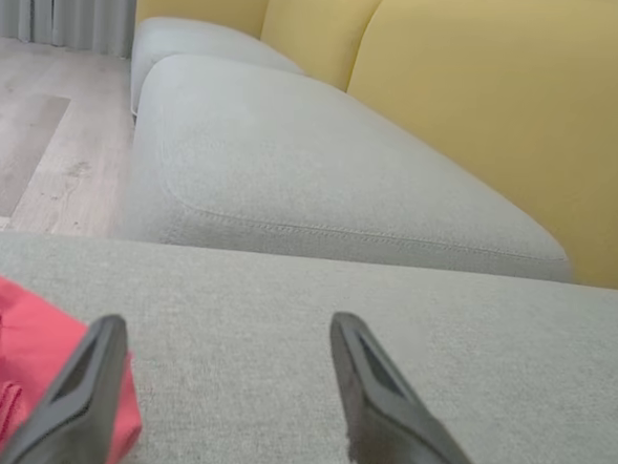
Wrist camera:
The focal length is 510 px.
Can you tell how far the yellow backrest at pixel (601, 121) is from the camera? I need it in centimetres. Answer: 80.2
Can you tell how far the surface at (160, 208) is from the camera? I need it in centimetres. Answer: 55.9
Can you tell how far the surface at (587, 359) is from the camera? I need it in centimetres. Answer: 34.0
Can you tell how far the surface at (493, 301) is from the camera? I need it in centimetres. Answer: 38.8
